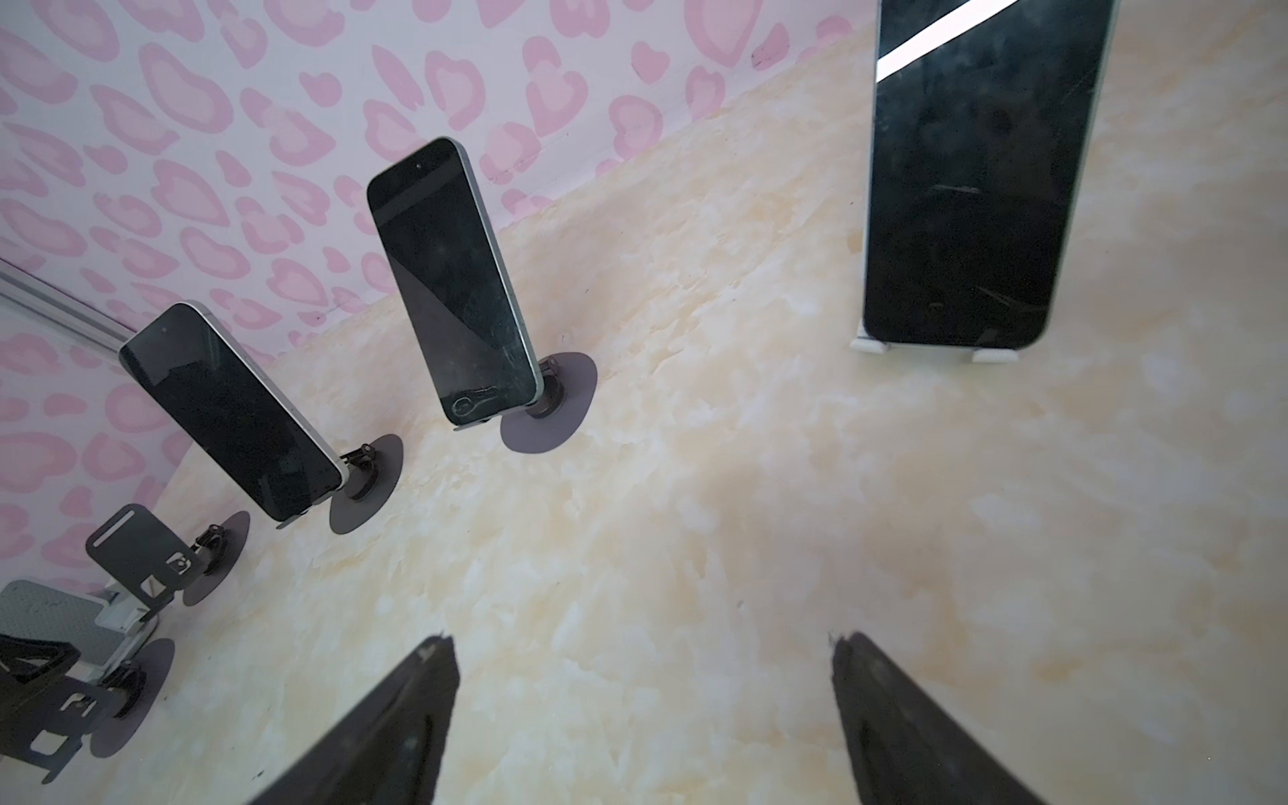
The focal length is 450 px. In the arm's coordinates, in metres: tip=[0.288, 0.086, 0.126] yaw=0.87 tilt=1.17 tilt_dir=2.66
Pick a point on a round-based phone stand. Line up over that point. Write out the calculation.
Round-based phone stand: at (543, 426)
Going straight down, the gripper lands at: (774, 709)
Offset right in the image ≈ -0.134 m
Offset up in the image ≈ 0.168 m
Image right, in the arm's axes = (cos(yaw), sin(yaw)) = (cos(0.87), sin(0.87)) = (0.645, 0.764)
Image up, in the arm's axes = (-sin(yaw), cos(yaw)) = (-0.764, 0.645)
Move = offset right × image right + offset up × image up = -0.134 × (0.645, 0.764) + 0.168 × (-0.764, 0.645) = (-0.215, 0.006) m
Target = tip + move = (0.288, 0.086) + (-0.215, 0.006) = (0.073, 0.092) m
Length of the move = √((-0.215)² + 0.006²) = 0.215 m
Lined up before moving (within 0.02 m)? 0.215 ≥ 0.02, so no
